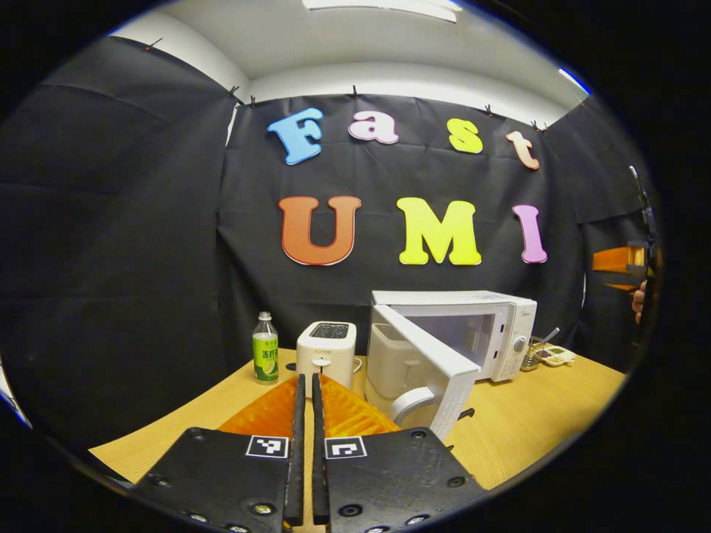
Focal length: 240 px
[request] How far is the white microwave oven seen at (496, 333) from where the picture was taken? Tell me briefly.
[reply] Roughly 0.494 m.
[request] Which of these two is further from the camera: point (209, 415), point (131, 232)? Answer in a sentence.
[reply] My answer is point (131, 232).
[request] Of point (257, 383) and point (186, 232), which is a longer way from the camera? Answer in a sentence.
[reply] That's point (186, 232).
